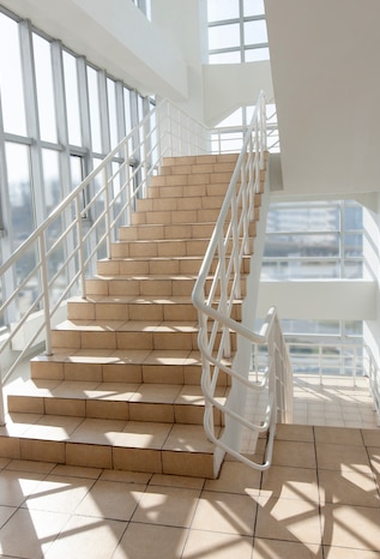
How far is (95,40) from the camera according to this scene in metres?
6.33

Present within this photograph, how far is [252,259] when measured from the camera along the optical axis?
4.40 meters

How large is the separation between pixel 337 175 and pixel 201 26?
18.2ft

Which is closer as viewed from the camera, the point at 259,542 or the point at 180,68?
the point at 259,542

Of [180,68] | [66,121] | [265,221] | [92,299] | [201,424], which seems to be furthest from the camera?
[180,68]

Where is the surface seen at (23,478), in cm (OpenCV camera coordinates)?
(-90, 107, 271)

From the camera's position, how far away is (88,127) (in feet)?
23.9

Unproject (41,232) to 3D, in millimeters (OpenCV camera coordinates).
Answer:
(-1059, -338, 3510)

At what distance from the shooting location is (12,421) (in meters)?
3.14

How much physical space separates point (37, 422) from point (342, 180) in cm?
469

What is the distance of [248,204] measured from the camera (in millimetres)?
5024

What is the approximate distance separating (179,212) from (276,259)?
737 centimetres

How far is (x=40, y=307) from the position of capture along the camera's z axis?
20.6 ft

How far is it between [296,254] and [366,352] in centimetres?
282

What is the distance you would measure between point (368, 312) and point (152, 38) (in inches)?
267

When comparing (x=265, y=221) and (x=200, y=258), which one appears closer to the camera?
(x=200, y=258)

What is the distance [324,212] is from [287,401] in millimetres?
7488

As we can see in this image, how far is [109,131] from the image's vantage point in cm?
814

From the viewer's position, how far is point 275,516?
230 cm

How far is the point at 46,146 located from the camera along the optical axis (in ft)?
20.3

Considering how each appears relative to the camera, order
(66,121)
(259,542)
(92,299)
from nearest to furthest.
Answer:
1. (259,542)
2. (92,299)
3. (66,121)

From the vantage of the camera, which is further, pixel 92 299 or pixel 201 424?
pixel 92 299

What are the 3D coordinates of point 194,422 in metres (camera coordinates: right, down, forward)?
(0.03, 0.86, 3.01)
